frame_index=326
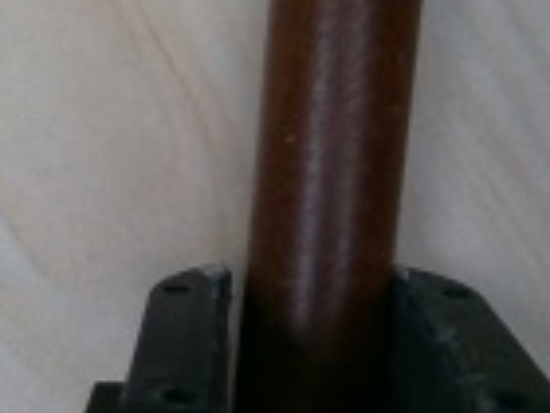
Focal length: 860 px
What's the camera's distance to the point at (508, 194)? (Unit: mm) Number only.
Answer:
115
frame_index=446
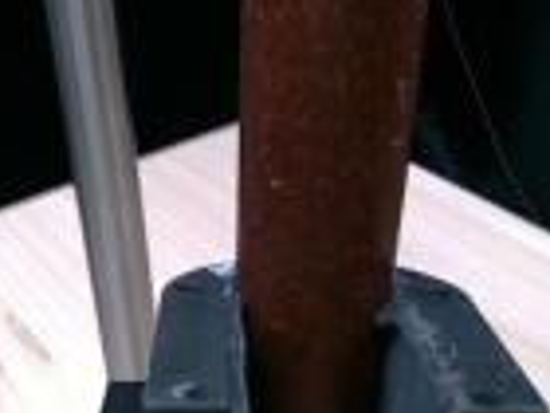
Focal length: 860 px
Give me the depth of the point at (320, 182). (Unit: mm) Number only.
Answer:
85
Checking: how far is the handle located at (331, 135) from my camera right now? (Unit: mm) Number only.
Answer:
83
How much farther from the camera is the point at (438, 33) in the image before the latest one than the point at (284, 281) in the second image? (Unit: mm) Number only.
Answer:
25
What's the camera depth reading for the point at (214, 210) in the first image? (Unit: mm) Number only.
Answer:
112
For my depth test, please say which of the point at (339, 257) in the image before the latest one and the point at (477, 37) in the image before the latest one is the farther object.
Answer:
point at (477, 37) in the image before the latest one
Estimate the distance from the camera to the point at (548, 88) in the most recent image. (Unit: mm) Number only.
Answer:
1341
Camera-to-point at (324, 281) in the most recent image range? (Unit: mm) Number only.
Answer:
88
